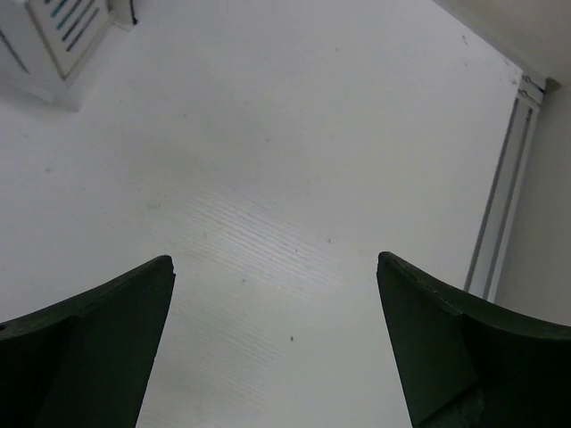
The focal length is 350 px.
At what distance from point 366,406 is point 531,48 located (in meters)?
0.560

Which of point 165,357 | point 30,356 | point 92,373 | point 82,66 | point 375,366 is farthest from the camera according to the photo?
point 375,366

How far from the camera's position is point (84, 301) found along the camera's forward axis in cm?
9.4

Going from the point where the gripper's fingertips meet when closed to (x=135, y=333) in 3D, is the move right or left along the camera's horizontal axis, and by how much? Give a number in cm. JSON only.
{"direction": "left", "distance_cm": 4.3}

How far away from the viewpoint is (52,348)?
0.239 ft

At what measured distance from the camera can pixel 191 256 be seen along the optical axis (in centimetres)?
32.7

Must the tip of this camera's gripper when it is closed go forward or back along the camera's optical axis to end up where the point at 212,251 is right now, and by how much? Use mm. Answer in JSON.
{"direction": "forward", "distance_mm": 184}

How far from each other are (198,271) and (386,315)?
22.5 centimetres

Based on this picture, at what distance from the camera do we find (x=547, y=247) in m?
0.441

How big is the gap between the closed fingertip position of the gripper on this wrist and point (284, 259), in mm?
205

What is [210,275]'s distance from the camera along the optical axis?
1.077ft

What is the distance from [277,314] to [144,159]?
19.4 cm

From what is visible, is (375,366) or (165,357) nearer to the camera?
(165,357)

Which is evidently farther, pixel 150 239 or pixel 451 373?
pixel 150 239

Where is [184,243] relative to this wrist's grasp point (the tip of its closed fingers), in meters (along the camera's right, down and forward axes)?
(-0.090, 0.006, 0.178)

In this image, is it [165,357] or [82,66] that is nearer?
[165,357]

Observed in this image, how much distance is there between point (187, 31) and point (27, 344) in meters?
0.378

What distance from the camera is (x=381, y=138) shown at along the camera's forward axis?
41.8cm

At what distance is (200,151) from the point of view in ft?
1.144

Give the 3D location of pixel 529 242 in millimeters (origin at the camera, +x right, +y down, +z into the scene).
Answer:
(323, 35, 466)

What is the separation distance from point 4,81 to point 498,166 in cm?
56.6

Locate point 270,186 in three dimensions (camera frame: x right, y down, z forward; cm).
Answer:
(-1.7, -3.1, 36.4)

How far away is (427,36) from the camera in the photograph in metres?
0.475

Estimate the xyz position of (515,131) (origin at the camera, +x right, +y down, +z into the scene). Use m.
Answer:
(0.330, -0.123, 0.505)

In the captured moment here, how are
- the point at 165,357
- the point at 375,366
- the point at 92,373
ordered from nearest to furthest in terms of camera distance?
the point at 92,373 < the point at 165,357 < the point at 375,366

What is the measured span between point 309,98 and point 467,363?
36.4 centimetres

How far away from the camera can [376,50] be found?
0.443 metres
